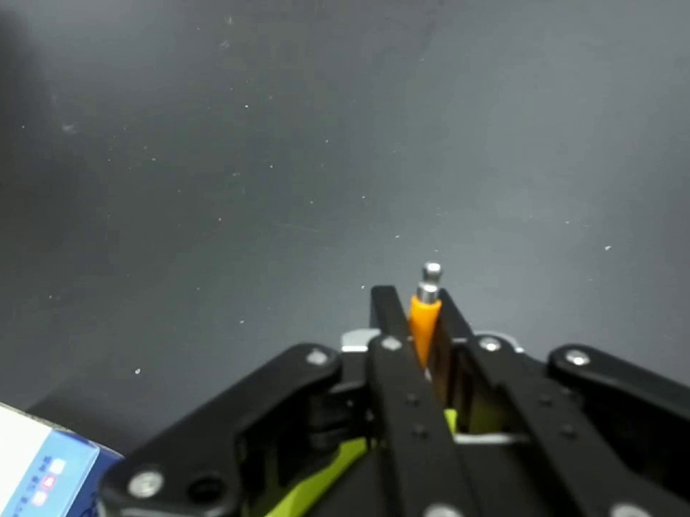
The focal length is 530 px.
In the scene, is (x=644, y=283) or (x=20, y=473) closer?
(x=20, y=473)

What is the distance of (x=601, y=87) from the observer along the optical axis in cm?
36.2

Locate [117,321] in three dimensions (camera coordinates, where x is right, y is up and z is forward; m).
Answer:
(-0.127, -0.035, 0.287)

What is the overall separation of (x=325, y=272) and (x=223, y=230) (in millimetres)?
69

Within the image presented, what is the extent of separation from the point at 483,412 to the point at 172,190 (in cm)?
26.7

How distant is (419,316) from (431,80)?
0.851 feet

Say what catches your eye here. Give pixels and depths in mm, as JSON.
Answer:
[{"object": "orange pen", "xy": [424, 322], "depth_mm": 154}]

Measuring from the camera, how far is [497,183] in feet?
1.070

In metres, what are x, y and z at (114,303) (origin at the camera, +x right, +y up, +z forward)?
(-0.131, -0.026, 0.293)

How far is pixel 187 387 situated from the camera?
0.268 meters

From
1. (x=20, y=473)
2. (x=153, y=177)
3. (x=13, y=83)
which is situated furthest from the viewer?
(x=13, y=83)

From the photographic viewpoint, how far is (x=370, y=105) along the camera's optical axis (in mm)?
361

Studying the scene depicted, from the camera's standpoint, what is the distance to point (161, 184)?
33.3 cm

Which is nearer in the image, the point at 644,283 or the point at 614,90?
the point at 644,283

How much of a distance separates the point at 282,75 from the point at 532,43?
180 millimetres

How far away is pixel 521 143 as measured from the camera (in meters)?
0.341

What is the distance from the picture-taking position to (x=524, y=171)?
330 mm

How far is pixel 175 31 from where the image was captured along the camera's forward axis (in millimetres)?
405
